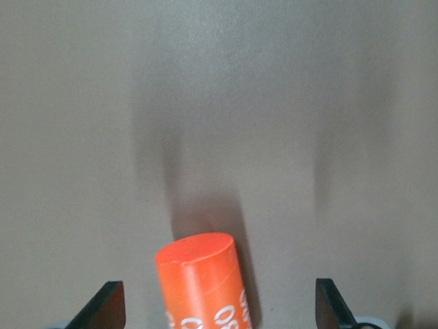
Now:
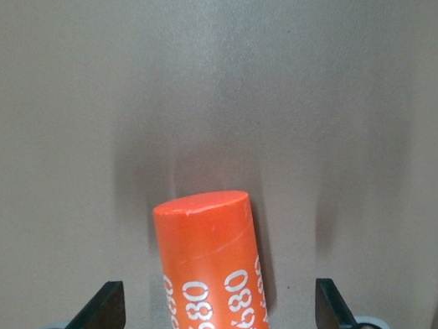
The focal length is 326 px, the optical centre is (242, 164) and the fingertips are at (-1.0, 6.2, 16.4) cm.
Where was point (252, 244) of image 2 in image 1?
[237, 283]
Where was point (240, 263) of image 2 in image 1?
[228, 300]
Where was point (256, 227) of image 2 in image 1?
[241, 262]
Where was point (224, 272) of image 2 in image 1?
[214, 309]
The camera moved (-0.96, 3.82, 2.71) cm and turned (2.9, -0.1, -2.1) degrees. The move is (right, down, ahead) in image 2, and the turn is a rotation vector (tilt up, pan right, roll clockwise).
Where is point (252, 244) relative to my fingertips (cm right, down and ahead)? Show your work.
Same point in image 1: (237, 283)
Lens distortion: small
Without the rotation = (237, 283) rotated by (-2.9, 0.1, 2.1) degrees = (233, 302)
Shift in y = 302 - 244 = 58 px
Pixels from centre = 302 - 164 = 138 px
Depth = (focal length × move down - pixels from centre × move ahead) / shift = (326 × 3.82 - 138 × 2.71) / 58 = (1245.32 - 373.98) / 58 = 871.34 / 58 = 15.0 cm
Right of the camera = (x - centre x) × depth / focal length = (252 - 242) × 15.0 / 326 = 0.5 cm
Down from the camera = (y - centre y) × depth / focal length = (244 - 164) × 15.0 / 326 = 3.7 cm
Offset = (right, down, depth) - fingertips = (0.5, 3.7, 15.0) - (-1.0, 6.2, 16.4) = (1.5, -2.5, -1.4) cm
Between the fingers? no
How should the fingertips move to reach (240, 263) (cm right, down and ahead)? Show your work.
Same point in image 1: (228, 300)
Lens distortion: small
Without the rotation = (228, 300) rotated by (-2.9, 0.1, 2.1) degrees = (223, 319)
Shift in y = 319 - 263 = 56 px
Pixels from centre = 319 - 164 = 155 px
Depth = (focal length × move down - pixels from centre × move ahead) / shift = (326 × 3.82 - 155 × 2.71) / 56 = (1245.32 - 420.05) / 56 = 825.27 / 56 = 14.7 cm
Right of the camera = (x - centre x) × depth / focal length = (240 - 242) × 14.7 / 326 = -0.1 cm
Down from the camera = (y - centre y) × depth / focal length = (263 - 164) × 14.7 / 326 = 4.5 cm
Offset = (right, down, depth) - fingertips = (-0.1, 4.5, 14.7) - (-1.0, 6.2, 16.4) = (0.9, -1.7, -1.7) cm
Between the fingers? no
